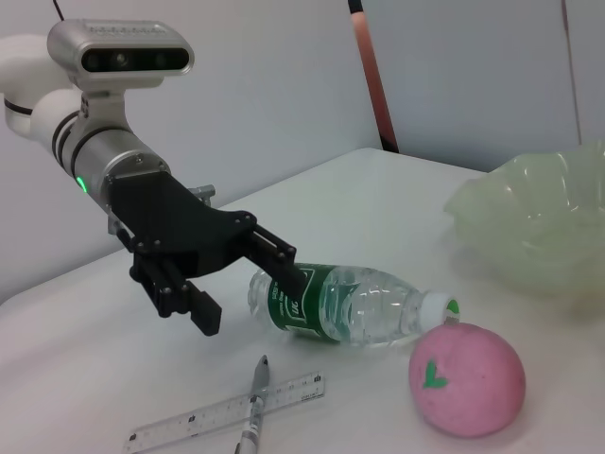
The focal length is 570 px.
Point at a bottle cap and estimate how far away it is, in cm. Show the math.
Location: (440, 309)
Opposite edges: (420, 312), (458, 312)
Size in pixels = 458 - 420 = 38 px
Physical size ~ 2.7 cm
Distance = focal length * physical size / size in pixels = 570 * 2.7 / 38 = 40.5 cm
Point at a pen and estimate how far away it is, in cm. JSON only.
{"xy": [261, 380], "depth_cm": 43.4}
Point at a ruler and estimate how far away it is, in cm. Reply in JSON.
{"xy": [225, 413], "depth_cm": 42.1}
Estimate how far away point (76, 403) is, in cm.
49.4
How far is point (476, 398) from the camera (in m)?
0.319
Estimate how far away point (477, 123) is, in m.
0.730
